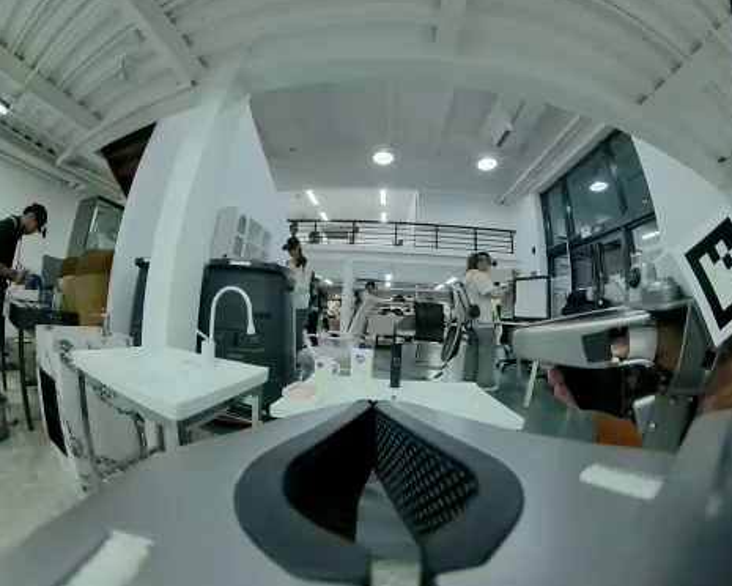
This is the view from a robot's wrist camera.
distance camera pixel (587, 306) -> Roughly 2.14 m from the viewpoint.
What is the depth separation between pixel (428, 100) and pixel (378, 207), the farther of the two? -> By about 2.93 m.
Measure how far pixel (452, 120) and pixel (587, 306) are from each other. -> That's roughly 4.96 m.
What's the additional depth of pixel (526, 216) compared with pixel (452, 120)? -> Around 1.14 m, I think.
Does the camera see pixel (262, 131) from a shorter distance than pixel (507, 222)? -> Yes
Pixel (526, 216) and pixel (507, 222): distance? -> About 0.62 m apart.
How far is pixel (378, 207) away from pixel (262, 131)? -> Roughly 3.97 m in a straight line.
